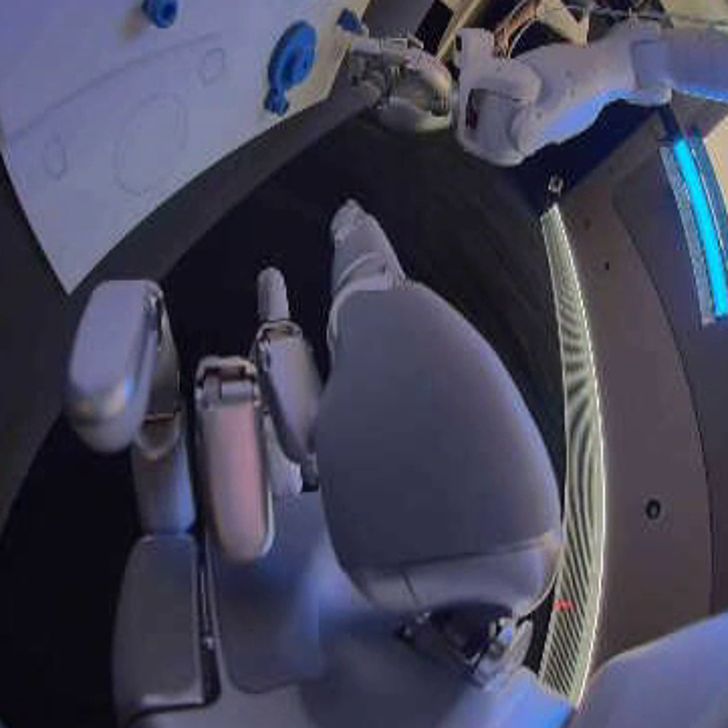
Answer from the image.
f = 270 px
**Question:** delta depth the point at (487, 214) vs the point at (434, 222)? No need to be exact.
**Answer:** around 351 millimetres

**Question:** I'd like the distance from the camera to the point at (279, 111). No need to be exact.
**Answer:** around 215 millimetres

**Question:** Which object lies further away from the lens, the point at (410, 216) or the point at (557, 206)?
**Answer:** the point at (557, 206)

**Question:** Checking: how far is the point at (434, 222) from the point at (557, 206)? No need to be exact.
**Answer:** around 1976 millimetres

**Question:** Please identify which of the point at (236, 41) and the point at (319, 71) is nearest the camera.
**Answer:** the point at (236, 41)

